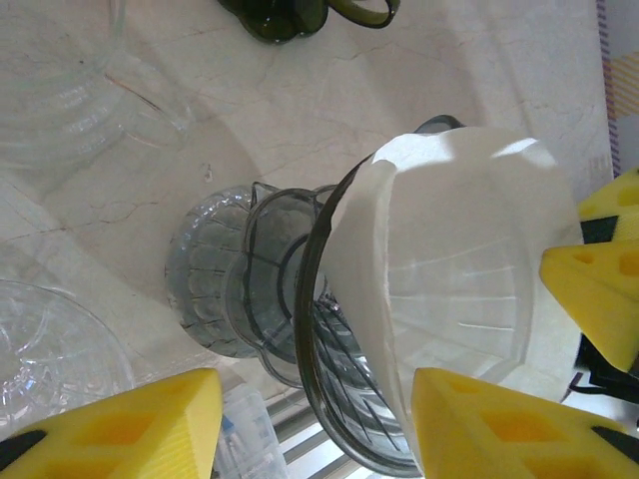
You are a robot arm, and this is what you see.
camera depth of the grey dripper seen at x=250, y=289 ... 17 cm.
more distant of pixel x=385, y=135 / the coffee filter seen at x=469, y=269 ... Pixel x=385, y=135.
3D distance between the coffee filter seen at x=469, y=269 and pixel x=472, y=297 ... 1 cm.
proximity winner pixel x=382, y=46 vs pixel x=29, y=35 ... Pixel x=29, y=35.
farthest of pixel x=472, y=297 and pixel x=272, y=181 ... Pixel x=272, y=181.
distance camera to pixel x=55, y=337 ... 21 cm.
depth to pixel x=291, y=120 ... 29 cm.
